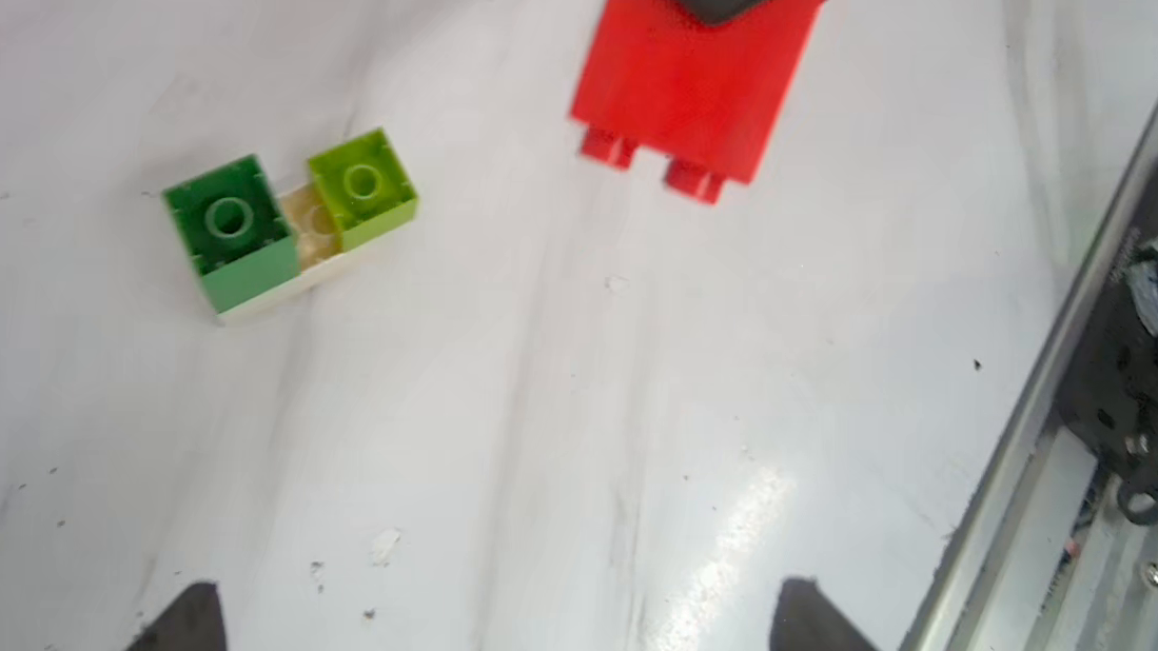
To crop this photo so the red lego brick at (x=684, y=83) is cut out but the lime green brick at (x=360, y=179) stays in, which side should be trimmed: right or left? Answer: Right.
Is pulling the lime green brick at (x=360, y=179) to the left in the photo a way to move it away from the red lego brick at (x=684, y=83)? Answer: Yes.
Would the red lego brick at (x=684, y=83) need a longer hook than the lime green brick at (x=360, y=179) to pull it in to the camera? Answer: No.
